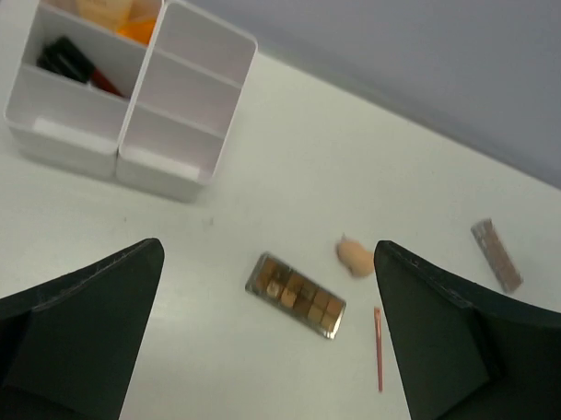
How far ahead of the fingertips is the palette, measured along the gripper's pointing direction in mm? No need to be exact. Number only.
123
How far ahead of the fingertips is the pale pink pencil, measured along the gripper's pointing direction in mm? No need to be exact. Number only.
84
What side-to-side motion aligns the claw with the pale pink pencil in mm? No need to be exact. Number only. Positive means right.
135
